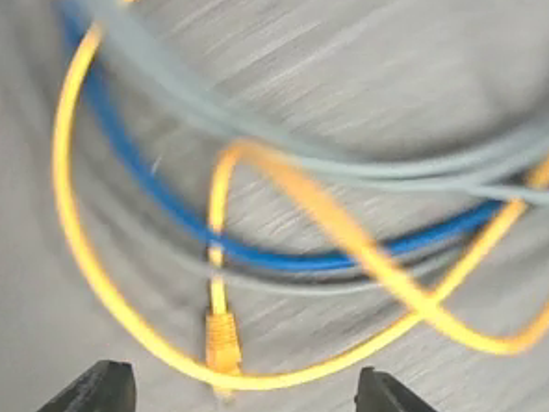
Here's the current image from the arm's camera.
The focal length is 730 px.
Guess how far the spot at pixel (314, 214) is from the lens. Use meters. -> 0.309 meters
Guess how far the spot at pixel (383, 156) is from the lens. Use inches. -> 12.3 inches
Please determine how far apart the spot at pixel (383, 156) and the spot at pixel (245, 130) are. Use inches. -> 2.3 inches
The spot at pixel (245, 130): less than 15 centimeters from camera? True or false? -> false
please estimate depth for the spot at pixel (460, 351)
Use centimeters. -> 33.1 centimeters
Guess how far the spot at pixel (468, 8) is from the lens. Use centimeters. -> 30.5 centimeters
